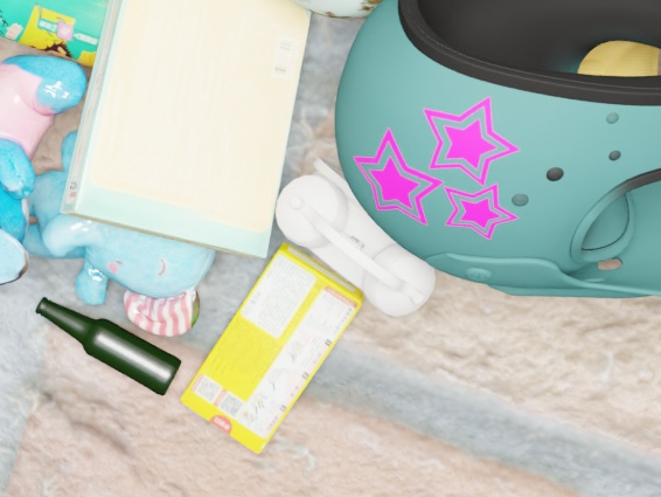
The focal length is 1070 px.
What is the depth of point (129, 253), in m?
0.750
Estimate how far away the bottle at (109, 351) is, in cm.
85.5
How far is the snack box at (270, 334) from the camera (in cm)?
83.3
